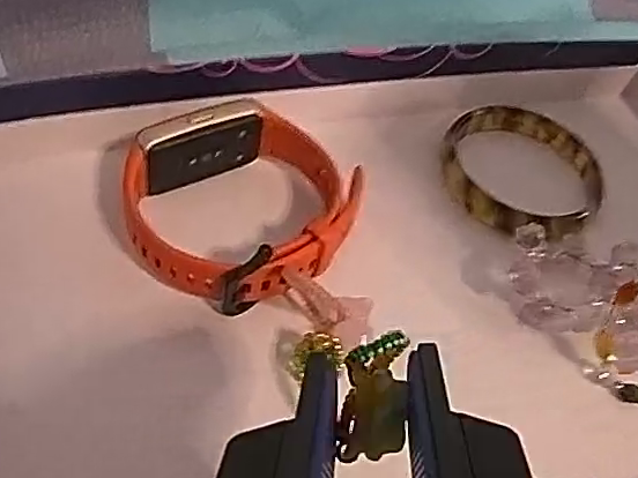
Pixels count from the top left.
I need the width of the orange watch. 67 mm
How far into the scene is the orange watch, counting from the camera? 212 mm
